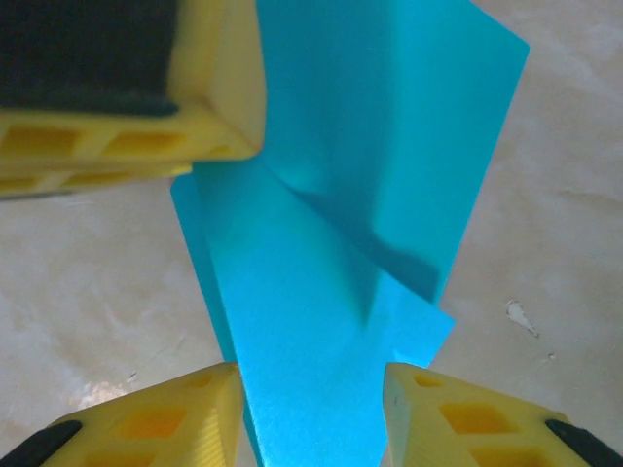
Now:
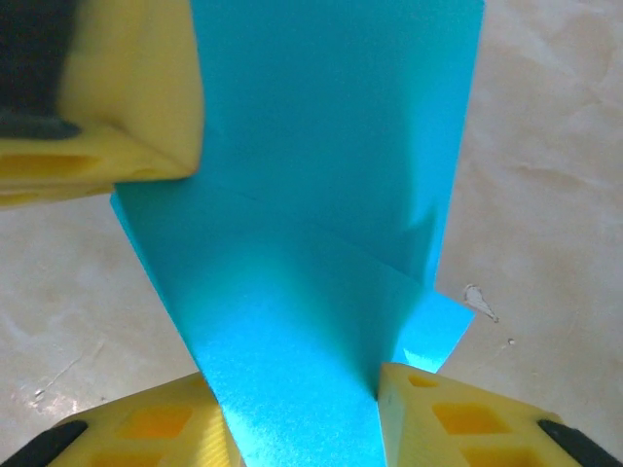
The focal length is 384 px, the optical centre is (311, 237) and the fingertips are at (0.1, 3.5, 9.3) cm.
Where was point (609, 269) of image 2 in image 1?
out of view
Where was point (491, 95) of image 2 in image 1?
[537, 123]
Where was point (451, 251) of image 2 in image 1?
[494, 268]
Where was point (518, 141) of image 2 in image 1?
[563, 166]
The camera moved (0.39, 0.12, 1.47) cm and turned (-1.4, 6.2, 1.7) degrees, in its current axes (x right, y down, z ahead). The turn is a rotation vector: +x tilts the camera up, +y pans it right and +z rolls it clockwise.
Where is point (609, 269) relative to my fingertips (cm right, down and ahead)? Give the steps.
Same point in image 1: out of view, so can't triangulate
Depth ≈ 11.6 cm
Right of the camera = (x - centre x) · depth / focal length = (609 - 311) · 11.6 / 384 = 9.0 cm
Down from the camera = (y - centre y) · depth / focal length = (269 - 237) · 11.6 / 384 = 1.0 cm
Offset = (right, down, depth) - fingertips = (9.0, 1.0, 11.6) - (0.1, 3.5, 9.3) = (8.9, -2.5, 2.3) cm
If I closed now, would that point be between the fingertips? no
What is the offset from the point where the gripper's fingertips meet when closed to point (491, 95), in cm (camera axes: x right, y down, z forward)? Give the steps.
Same point in image 1: (537, 123)
Lens distortion: small
Without the rotation = (537, 123) rotated by (1.4, -6.2, -1.7) degrees = (482, 113)
Shift in y = 113 - 95 = 18 px
Pixels from centre = 113 - 237 = -124 px
Depth = (focal length · move down - pixels from centre · move ahead) / shift = (384 · 0.12 - (-124) · 1.47) / 18 = (46.08 - (-182.28)) / 18 = 228.36 / 18 = 12.7 cm
Right of the camera = (x - centre x) · depth / focal length = (491 - 311) · 12.7 / 384 = 6.0 cm
Down from the camera = (y - centre y) · depth / focal length = (95 - 237) · 12.7 / 384 = -4.7 cm
Offset = (right, down, depth) - fingertips = (6.0, -4.7, 12.7) - (0.1, 3.5, 9.3) = (5.9, -8.2, 3.4) cm
If I closed now, would that point be between the fingertips? no
